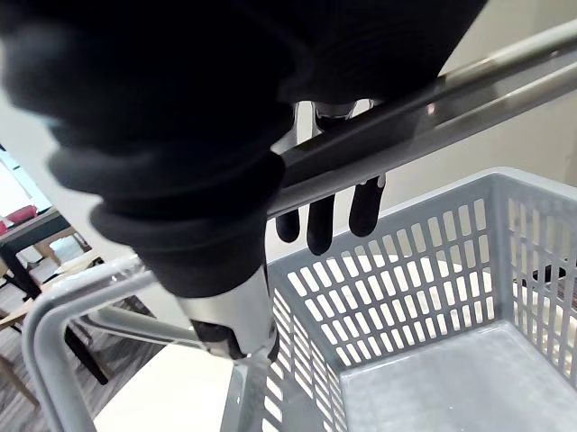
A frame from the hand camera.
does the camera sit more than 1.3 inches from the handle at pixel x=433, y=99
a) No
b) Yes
b
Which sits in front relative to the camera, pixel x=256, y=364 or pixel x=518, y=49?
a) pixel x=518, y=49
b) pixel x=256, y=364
a
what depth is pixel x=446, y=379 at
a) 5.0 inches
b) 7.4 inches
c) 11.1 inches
c
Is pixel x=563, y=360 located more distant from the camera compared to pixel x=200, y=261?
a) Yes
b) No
a
